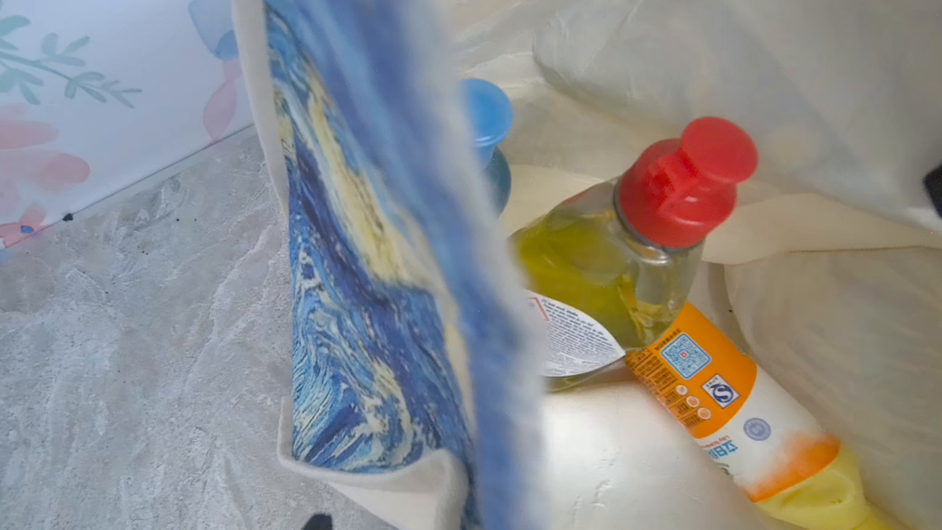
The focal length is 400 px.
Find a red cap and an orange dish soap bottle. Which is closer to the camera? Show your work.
Red cap: at (677, 189), depth ≈ 11.4 cm
Orange dish soap bottle: at (788, 464), depth ≈ 21.8 cm
Depths: 11.4 < 21.8
Closer: red cap
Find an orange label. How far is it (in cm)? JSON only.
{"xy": [692, 369], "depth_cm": 23.4}
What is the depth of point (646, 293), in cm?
15.2
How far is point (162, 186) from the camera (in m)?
0.34
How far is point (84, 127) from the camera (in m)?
0.30
